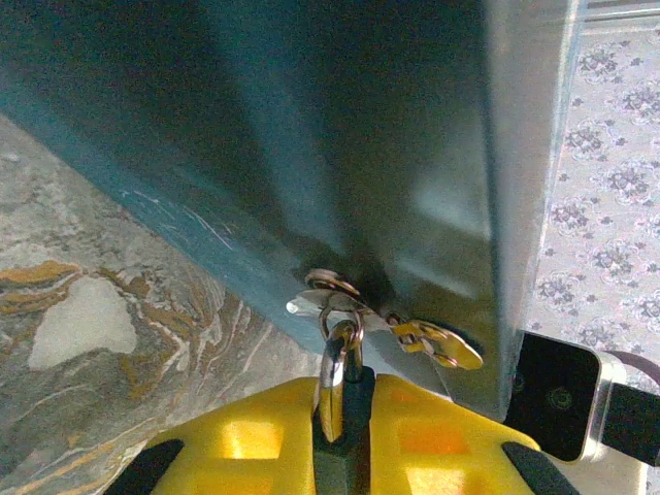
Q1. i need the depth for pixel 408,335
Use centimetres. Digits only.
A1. 9.3

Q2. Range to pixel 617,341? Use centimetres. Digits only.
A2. 53.9

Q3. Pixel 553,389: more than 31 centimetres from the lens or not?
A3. No

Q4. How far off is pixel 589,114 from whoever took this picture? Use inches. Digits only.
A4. 23.1

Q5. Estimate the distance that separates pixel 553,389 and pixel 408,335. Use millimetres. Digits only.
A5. 74

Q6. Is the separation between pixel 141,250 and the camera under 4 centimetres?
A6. No

